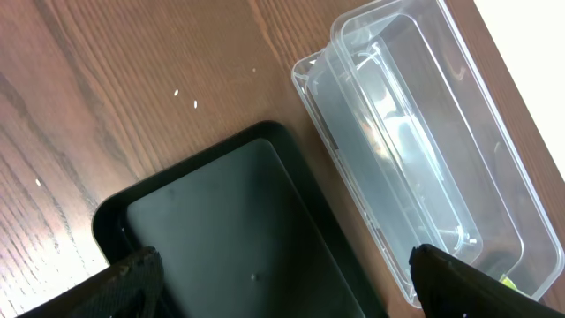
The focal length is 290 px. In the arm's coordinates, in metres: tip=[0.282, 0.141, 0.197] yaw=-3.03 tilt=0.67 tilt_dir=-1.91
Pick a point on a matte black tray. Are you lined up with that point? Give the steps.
Matte black tray: pixel (230, 212)
Where the gripper would land, going straight down: (215, 218)
Gap right in the image ≈ 0.015 m
Gap up in the image ≈ 0.006 m
Image right, in the arm's axes = (cos(yaw), sin(yaw)) = (cos(-3.03), sin(-3.03)) = (-0.994, -0.111)
Image up, in the arm's axes = (-sin(yaw), cos(yaw)) = (0.111, -0.994)
Move = gap right * image right + gap up * image up = 0.015 * (-0.994, -0.111) + 0.006 * (0.111, -0.994) = (-0.014, -0.008) m
Target = tip + move = (0.282, 0.141) + (-0.014, -0.008) = (0.268, 0.133) m
Length of the move = sqrt((-0.014)^2 + (-0.008)^2) = 0.016 m
Lined up (within 0.02 m)? 0.016 < 0.02, so yes
